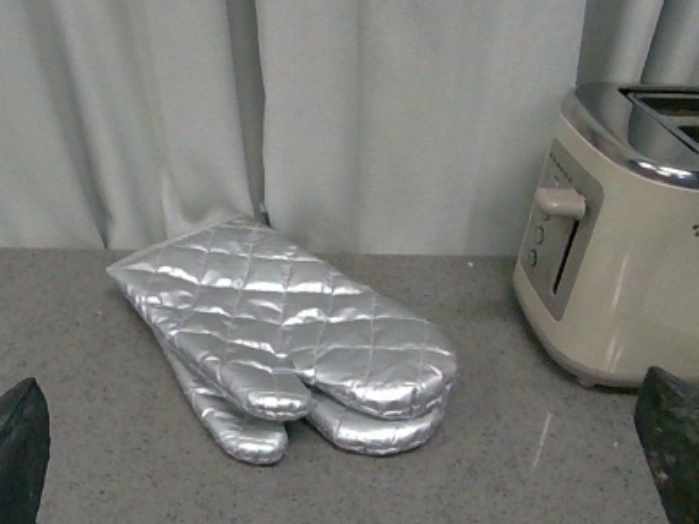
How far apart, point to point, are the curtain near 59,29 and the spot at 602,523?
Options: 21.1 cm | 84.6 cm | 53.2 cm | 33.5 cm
53.2 cm
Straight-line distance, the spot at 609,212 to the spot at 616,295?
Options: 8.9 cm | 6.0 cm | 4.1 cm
6.0 cm
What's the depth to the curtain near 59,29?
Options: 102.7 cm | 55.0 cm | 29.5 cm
55.0 cm
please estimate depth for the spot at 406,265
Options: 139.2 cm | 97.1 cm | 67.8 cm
67.8 cm
